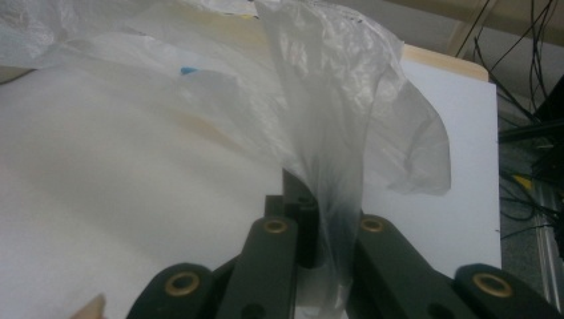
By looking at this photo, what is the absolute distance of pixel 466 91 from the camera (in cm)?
38.6

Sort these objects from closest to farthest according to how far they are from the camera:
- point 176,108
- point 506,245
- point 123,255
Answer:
point 123,255
point 176,108
point 506,245

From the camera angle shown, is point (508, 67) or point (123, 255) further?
point (508, 67)

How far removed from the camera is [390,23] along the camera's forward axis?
2134 millimetres

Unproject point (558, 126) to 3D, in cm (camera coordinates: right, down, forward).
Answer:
(101.1, -12.0, 105.2)

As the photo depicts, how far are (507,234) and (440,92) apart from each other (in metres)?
0.972

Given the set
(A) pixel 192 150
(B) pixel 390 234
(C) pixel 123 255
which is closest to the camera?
(B) pixel 390 234

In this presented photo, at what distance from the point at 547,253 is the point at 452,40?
1263mm

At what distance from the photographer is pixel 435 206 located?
10.44 inches

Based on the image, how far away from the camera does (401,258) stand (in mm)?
61

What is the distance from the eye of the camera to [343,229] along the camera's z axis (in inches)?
2.97

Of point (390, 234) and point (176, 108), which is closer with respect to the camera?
point (390, 234)

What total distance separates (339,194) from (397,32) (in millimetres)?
2317

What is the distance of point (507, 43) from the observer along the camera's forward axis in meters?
1.343

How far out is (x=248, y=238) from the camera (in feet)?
0.225

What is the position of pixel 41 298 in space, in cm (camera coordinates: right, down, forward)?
(-16.3, 9.4, 19.5)

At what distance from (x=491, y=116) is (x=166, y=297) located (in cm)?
41.9

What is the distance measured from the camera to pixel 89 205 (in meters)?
0.242

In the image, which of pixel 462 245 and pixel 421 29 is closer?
pixel 462 245

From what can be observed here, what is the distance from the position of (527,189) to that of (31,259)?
150.2 centimetres

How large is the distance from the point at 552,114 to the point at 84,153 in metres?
1.514

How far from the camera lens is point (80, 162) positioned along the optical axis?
0.269 metres

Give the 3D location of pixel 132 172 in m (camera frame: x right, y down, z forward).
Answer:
(-0.138, 0.012, 0.266)
